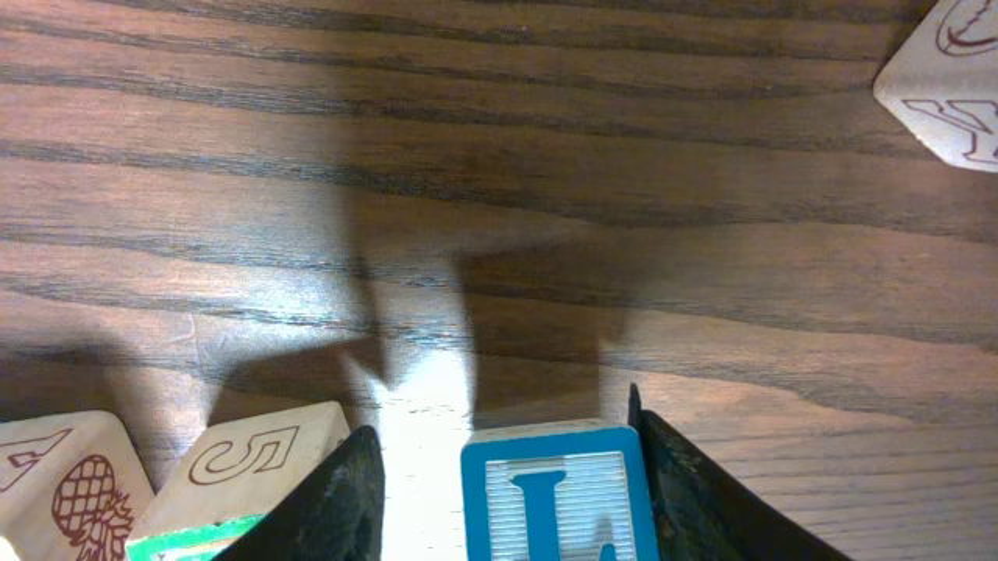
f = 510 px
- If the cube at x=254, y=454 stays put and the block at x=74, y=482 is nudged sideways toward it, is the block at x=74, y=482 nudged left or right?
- Right
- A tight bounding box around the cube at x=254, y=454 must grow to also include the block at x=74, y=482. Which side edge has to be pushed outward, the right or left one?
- Left
